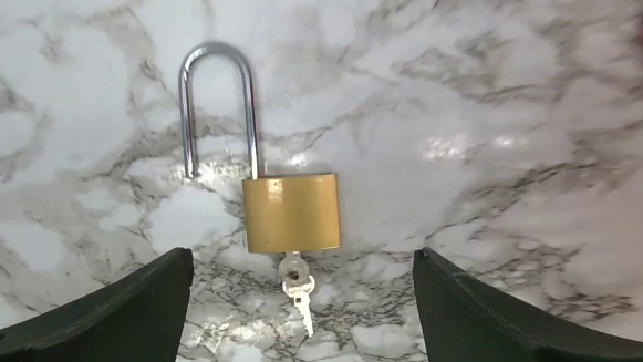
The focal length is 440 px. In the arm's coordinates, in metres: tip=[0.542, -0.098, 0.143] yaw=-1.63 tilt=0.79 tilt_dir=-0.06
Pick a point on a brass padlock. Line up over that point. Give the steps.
Brass padlock: pixel (291, 210)
Going straight down, the gripper lands at: (309, 218)
Gap right in the image: about -0.011 m
Gap up in the image: about 0.004 m
Image right, in the arm's axes = (cos(yaw), sin(yaw)) = (cos(-1.63), sin(-1.63)) = (-0.059, -0.998)
Image up, in the arm's axes = (-sin(yaw), cos(yaw)) = (0.998, -0.059)
Move = gap right * image right + gap up * image up = -0.011 * (-0.059, -0.998) + 0.004 * (0.998, -0.059) = (0.005, 0.011) m
Target = tip + move = (0.542, -0.098) + (0.005, 0.011) = (0.547, -0.087) m
Distance to move = sqrt(0.005^2 + 0.011^2) = 0.012 m
Lined up before the move (within 0.02 m)? 0.012 < 0.02, so yes
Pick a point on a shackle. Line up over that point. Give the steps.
Shackle: pixel (210, 48)
Going straight down, the gripper lands at: (309, 218)
Gap right in the image: about -0.060 m
Gap up in the image: about 0.102 m
Image right, in the arm's axes = (cos(yaw), sin(yaw)) = (cos(-1.63), sin(-1.63)) = (-0.059, -0.998)
Image up, in the arm's axes = (-sin(yaw), cos(yaw)) = (0.998, -0.059)
Move = gap right * image right + gap up * image up = -0.060 * (-0.059, -0.998) + 0.102 * (0.998, -0.059) = (0.105, 0.054) m
Target = tip + move = (0.542, -0.098) + (0.105, 0.054) = (0.647, -0.044) m
Distance to move = sqrt(0.105^2 + 0.054^2) = 0.118 m
Lined up before the move (within 0.02 m)? 0.118 >= 0.02, so no
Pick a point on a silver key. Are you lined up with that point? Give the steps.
Silver key: pixel (301, 291)
Going straight down, the gripper lands at: (309, 218)
Gap right in the image: about -0.006 m
Gap up in the image: about -0.049 m
Image right, in the arm's axes = (cos(yaw), sin(yaw)) = (cos(-1.63), sin(-1.63)) = (-0.059, -0.998)
Image up, in the arm's axes = (-sin(yaw), cos(yaw)) = (0.998, -0.059)
Move = gap right * image right + gap up * image up = -0.006 * (-0.059, -0.998) + (-0.049) * (0.998, -0.059) = (-0.049, 0.009) m
Target = tip + move = (0.542, -0.098) + (-0.049, 0.009) = (0.493, -0.089) m
Distance to move = sqrt((-0.049)^2 + 0.009^2) = 0.050 m
Lined up (within 0.02 m)? 0.050 >= 0.02, so no
